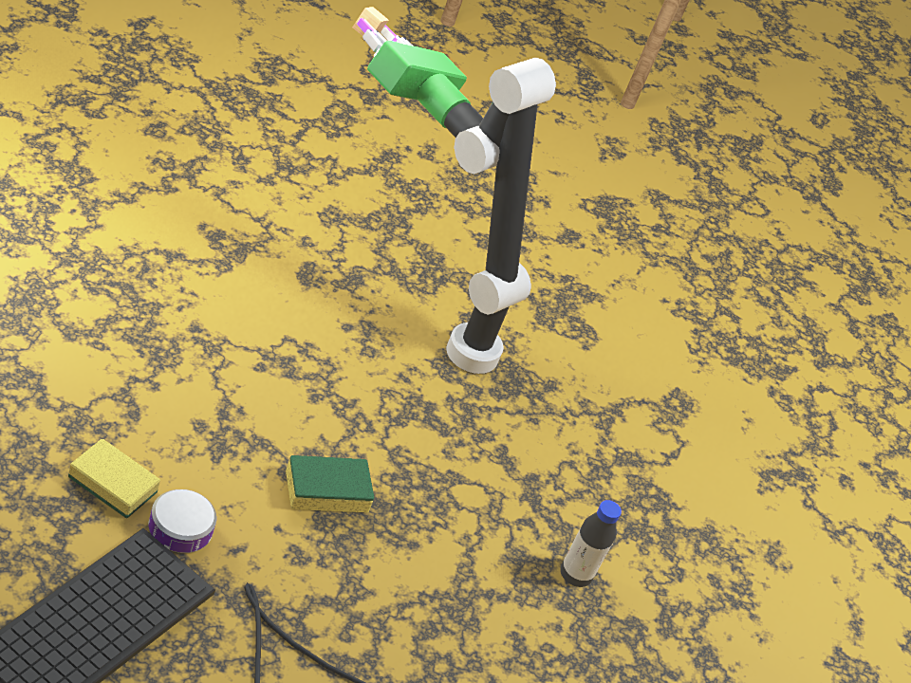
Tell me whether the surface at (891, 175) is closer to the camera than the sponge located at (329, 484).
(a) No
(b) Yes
a
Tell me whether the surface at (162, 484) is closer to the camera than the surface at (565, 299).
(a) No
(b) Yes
b
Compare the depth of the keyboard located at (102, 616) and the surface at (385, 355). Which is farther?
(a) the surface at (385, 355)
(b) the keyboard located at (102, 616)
a
